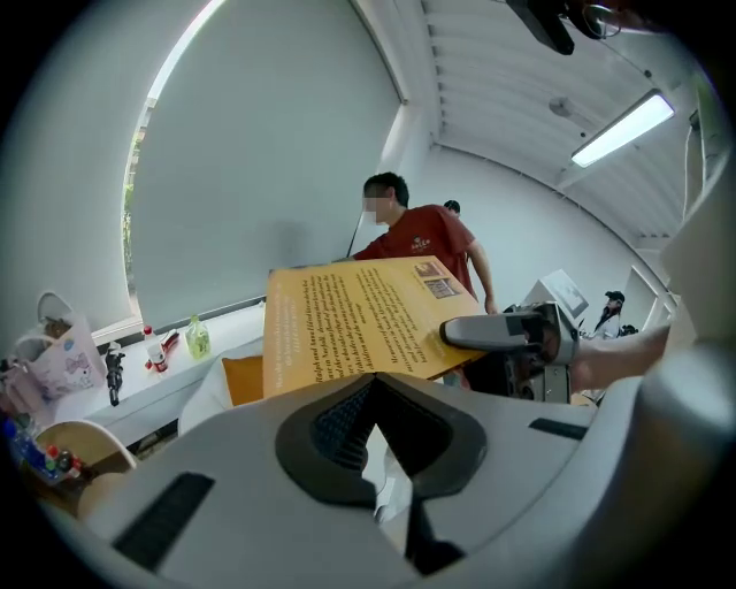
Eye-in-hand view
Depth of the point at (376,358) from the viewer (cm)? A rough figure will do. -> Depth: 14 cm.
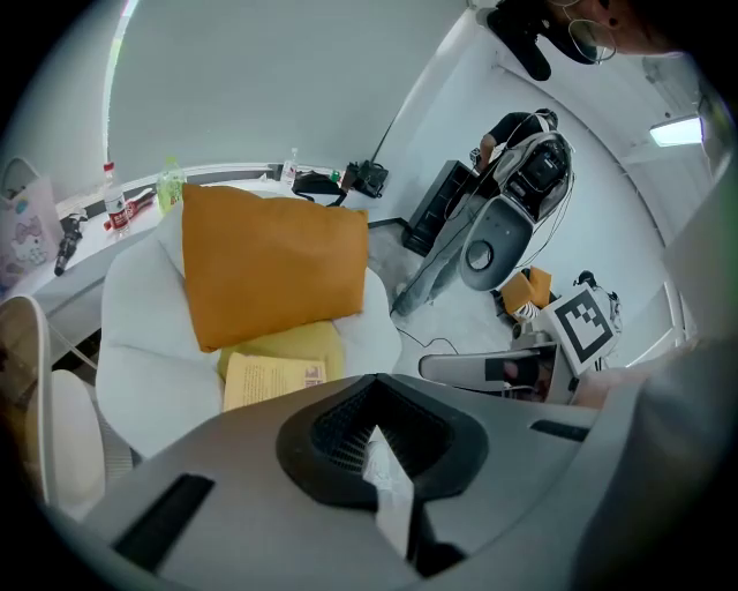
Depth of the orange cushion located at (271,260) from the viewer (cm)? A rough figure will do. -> Depth: 35 cm.
